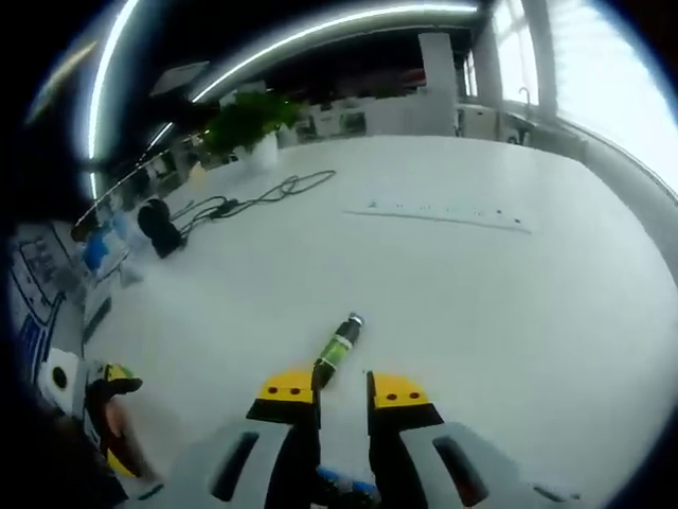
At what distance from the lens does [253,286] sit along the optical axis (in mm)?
267

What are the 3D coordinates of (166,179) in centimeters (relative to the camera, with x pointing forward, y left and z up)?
(364.3, 426.2, 189.3)

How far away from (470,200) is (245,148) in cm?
68.4

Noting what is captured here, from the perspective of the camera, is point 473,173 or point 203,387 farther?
point 473,173

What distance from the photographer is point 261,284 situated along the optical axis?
0.880 ft

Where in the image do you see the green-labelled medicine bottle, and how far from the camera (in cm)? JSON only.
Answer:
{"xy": [339, 347], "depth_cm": 16.8}

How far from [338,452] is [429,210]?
1.057ft

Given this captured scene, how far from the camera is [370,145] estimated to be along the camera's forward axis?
2.260 ft

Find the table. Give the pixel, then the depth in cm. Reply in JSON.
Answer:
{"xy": [509, 309], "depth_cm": 17.3}

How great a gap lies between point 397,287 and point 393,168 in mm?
360

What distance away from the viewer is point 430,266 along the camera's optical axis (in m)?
0.237

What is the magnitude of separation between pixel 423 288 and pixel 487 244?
0.373ft

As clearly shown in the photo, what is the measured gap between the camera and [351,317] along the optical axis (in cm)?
19.4

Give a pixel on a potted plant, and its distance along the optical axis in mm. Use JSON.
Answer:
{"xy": [246, 120], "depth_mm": 534}

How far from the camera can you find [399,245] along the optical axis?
0.273 m

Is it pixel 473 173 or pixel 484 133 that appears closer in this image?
pixel 473 173

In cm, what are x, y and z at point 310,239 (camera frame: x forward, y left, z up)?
(32.1, 5.8, 3.2)

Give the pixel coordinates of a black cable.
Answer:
(254, 198)

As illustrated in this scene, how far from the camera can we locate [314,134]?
12.403 ft

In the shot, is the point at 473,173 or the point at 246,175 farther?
the point at 246,175

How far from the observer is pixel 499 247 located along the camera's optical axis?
23.6 cm
